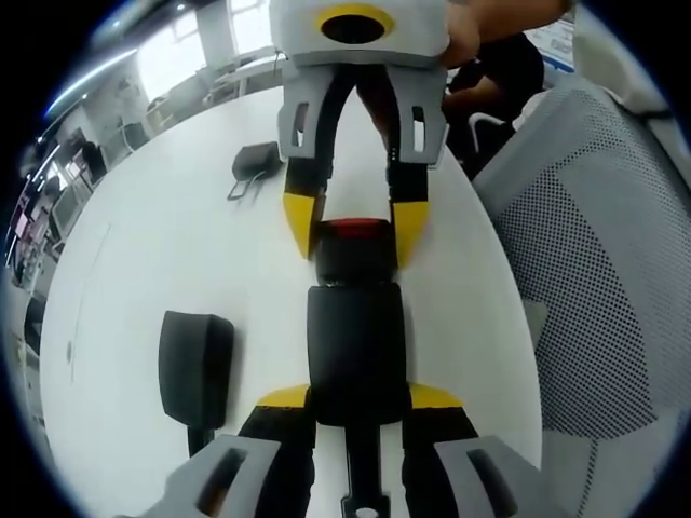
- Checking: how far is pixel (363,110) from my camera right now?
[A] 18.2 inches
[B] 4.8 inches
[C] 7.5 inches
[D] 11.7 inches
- D
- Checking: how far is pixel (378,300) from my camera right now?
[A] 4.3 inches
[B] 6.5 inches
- A
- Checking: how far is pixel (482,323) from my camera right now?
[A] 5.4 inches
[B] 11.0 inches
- A
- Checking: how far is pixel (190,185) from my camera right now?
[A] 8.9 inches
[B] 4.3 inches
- A
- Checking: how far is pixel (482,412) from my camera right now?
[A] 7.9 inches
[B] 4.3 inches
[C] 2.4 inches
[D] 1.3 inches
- B
